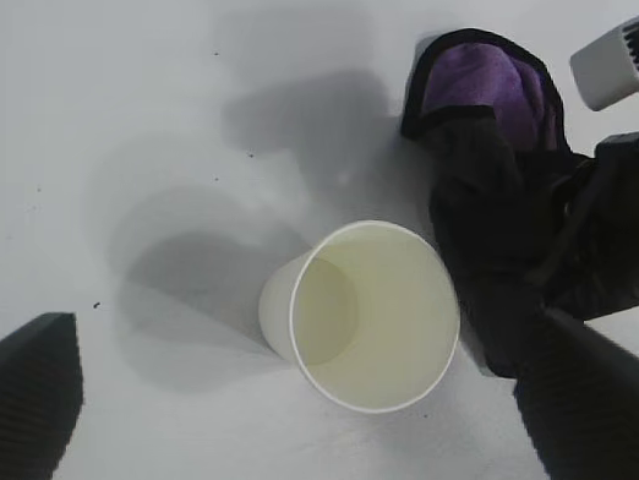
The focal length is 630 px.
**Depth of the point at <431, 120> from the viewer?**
323 mm

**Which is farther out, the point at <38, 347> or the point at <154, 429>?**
the point at <154, 429>

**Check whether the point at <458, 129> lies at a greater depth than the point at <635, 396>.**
yes

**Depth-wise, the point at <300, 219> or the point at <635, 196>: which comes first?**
the point at <635, 196>

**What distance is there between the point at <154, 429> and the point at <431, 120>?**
203 mm

